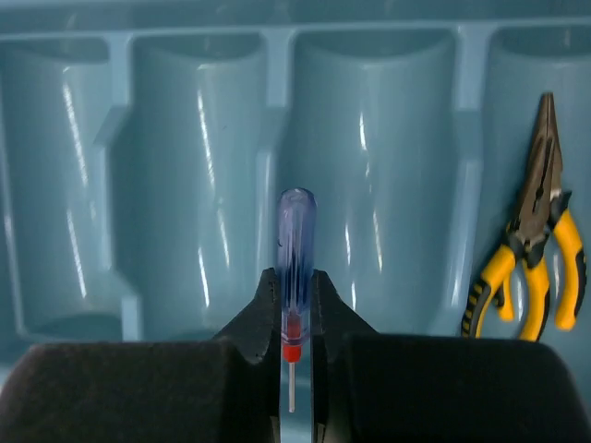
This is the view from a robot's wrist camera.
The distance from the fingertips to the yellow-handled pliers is 20 cm.
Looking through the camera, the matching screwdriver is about 13 cm away.
